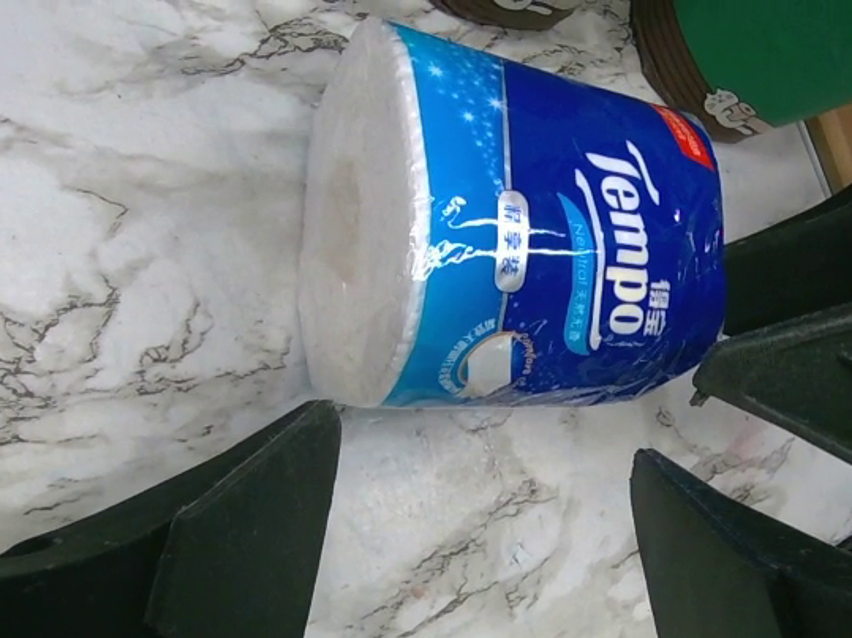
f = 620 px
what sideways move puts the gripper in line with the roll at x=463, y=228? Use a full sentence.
The arm's lateral step to align the jaws with the roll at x=463, y=228 is 0.002m to the left.
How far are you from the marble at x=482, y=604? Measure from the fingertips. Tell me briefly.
Distance from the fingertips to the marble at x=482, y=604: 0.138m.
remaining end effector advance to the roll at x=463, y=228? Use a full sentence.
The along-axis distance from the fingertips to the roll at x=463, y=228 works out to 0.036m.
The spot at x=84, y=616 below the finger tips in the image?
Yes.
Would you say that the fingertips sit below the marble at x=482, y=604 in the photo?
No.
